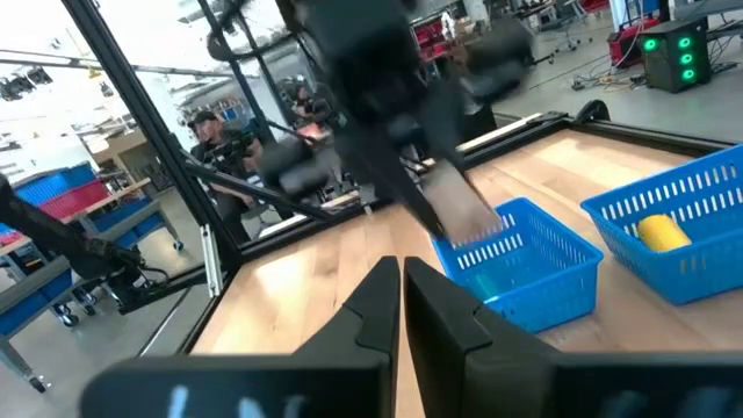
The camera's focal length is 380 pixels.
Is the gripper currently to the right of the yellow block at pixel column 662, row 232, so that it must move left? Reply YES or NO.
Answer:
NO
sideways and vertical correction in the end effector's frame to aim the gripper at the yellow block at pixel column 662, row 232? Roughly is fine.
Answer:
right 9 inches, down 3 inches
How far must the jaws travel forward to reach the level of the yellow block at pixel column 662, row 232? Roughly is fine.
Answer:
8 inches
